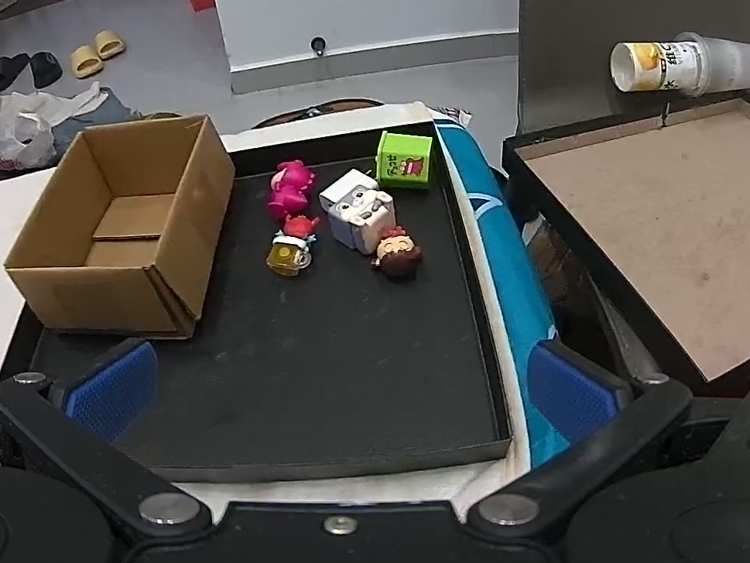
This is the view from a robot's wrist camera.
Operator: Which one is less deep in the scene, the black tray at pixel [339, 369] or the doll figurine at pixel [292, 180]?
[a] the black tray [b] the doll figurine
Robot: a
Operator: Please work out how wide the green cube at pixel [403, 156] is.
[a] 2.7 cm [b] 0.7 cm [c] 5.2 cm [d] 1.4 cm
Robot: c
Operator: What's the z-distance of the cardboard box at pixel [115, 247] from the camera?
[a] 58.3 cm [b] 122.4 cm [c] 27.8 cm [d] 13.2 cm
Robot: a
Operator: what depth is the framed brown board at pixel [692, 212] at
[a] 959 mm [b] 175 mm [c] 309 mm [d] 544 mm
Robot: d
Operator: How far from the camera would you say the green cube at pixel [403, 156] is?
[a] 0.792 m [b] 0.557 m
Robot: b
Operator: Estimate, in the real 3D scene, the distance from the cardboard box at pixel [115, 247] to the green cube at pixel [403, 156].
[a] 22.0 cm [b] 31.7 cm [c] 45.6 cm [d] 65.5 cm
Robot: b
